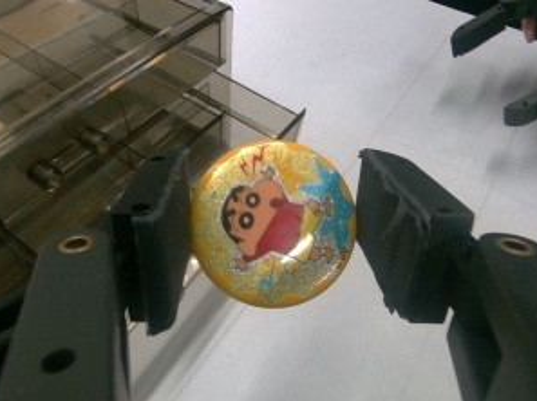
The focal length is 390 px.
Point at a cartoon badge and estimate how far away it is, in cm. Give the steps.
Position in the image: (273, 224)
Endpoints: (273, 141), (273, 306)
Span in the image = 306 - 141 = 165 px
True span ≈ 3.9 cm
Distance = focal length × true span / span in the image = 390 × 3.9 / 165 = 9.2 cm
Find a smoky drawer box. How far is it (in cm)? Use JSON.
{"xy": [35, 136], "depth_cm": 14.9}
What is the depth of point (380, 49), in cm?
38.2
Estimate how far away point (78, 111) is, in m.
0.162
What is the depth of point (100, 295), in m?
0.061
